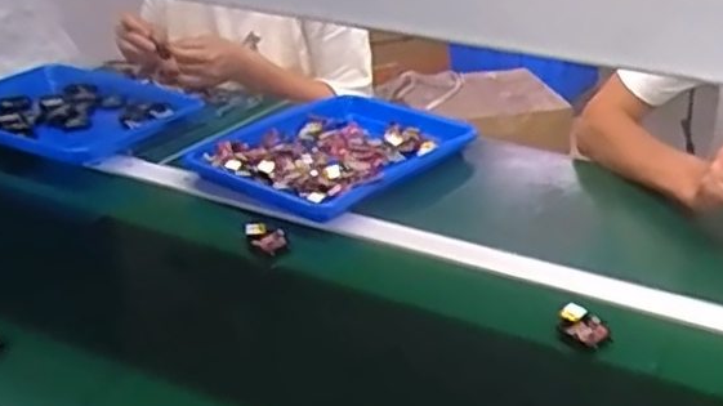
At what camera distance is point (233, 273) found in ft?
3.263

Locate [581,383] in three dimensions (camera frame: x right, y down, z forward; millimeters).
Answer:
(208, 170, 809)

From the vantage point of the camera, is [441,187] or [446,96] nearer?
[441,187]

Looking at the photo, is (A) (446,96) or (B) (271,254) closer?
(B) (271,254)

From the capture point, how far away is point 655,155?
3.364 feet

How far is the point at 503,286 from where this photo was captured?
0.864m

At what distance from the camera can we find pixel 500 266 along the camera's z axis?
35.47 inches

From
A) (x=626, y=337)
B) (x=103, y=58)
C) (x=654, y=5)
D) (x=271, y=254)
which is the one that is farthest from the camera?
(x=103, y=58)

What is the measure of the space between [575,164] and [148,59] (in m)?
0.664

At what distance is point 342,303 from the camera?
943mm

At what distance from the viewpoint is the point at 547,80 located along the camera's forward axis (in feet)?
8.443

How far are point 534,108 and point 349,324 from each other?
5.835ft

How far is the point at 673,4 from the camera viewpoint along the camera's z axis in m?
0.319

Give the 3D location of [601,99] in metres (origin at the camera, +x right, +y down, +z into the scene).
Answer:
(0.317, -0.137, 1.145)

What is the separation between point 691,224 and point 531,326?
12.58 inches

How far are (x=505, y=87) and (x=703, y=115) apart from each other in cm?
142.8

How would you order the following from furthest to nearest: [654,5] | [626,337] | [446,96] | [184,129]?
1. [446,96]
2. [184,129]
3. [626,337]
4. [654,5]

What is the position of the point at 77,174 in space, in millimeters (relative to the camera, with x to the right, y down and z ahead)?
(-350, -35, 1105)

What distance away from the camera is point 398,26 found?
15.09 inches

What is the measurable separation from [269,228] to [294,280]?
0.064m

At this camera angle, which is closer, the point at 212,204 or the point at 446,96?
the point at 212,204

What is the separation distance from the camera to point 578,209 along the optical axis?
1057 millimetres

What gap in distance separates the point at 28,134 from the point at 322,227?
1.317 ft
